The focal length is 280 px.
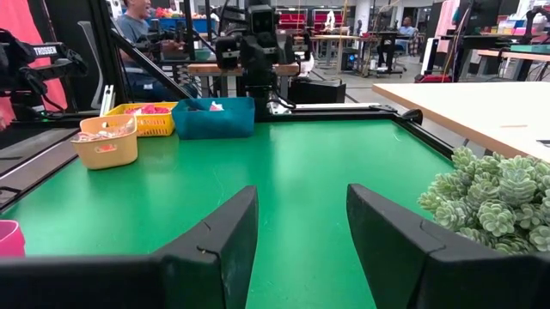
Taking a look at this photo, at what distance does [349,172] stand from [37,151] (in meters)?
0.649

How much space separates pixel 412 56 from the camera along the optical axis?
4585 millimetres

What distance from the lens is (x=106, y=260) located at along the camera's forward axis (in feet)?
0.114

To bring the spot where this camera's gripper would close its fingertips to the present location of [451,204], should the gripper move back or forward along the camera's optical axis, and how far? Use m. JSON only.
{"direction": "forward", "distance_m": 0.124}

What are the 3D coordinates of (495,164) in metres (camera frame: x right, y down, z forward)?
(0.191, 0.011, 0.238)

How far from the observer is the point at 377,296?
82 mm

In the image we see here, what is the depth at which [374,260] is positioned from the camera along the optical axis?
8.3 cm

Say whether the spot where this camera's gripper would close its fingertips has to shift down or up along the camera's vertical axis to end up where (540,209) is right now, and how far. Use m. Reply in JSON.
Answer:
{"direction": "down", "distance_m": 0.023}

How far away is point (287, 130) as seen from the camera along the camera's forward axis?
0.723 meters

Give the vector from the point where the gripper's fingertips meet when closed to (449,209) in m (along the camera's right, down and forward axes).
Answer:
(0.134, 0.028, 0.119)

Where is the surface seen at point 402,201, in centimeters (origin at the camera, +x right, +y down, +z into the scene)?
(19.6, 7.5, 42.5)

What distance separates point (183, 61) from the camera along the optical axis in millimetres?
2156

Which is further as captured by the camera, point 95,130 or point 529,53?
point 529,53

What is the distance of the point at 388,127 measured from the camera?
2.470ft

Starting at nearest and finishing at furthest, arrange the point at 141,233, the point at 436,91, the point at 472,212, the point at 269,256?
the point at 472,212, the point at 269,256, the point at 141,233, the point at 436,91

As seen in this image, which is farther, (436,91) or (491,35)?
(491,35)

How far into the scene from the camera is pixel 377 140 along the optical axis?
0.664 metres

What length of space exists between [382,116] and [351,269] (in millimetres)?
615

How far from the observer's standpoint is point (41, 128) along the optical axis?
0.741 metres

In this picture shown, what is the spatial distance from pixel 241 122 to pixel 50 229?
0.409m

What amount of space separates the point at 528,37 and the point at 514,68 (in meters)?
0.293

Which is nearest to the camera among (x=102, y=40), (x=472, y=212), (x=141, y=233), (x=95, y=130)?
(x=472, y=212)

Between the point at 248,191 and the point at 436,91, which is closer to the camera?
the point at 248,191

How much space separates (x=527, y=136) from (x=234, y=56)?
25.72 inches

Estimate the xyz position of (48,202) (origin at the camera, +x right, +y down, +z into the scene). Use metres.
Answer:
(-0.347, 0.077, 0.423)

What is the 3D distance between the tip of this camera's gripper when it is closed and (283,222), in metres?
0.278

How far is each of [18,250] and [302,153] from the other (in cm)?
45.9
